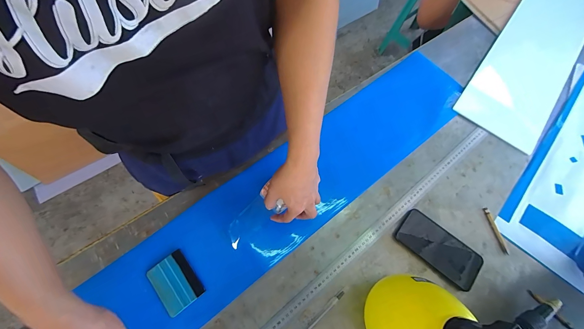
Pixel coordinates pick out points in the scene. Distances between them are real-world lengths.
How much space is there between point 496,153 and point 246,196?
59.5 centimetres

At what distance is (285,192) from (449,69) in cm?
59.3

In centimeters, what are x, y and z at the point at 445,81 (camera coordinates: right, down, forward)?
(40.4, -21.8, 69.4)

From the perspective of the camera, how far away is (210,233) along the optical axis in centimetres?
53.7

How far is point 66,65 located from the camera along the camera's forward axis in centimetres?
20.1

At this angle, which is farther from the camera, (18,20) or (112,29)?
(112,29)

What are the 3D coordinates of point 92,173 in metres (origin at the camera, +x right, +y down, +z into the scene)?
(-0.893, 0.038, 1.180)

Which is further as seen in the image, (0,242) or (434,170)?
(434,170)

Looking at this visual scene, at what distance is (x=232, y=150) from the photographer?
49.9 cm

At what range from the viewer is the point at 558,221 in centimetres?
56.0

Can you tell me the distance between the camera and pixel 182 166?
45.6cm

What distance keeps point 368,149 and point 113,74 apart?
0.627m

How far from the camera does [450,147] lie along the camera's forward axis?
624mm

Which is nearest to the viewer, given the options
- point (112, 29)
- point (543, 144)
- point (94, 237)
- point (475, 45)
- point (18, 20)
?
point (18, 20)

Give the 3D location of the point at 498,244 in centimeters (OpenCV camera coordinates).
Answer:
(43.1, 16.6, 55.1)

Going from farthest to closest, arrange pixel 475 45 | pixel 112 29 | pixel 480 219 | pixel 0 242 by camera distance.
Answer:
pixel 475 45 > pixel 480 219 > pixel 0 242 > pixel 112 29

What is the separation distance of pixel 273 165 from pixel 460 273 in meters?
0.427

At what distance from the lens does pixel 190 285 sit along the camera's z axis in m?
0.494

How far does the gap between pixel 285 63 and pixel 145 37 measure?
18.2 cm

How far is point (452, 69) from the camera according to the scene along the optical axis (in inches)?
27.63

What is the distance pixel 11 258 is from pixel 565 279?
2.964 feet

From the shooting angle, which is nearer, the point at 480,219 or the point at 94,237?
the point at 480,219

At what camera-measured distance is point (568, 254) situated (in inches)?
20.97
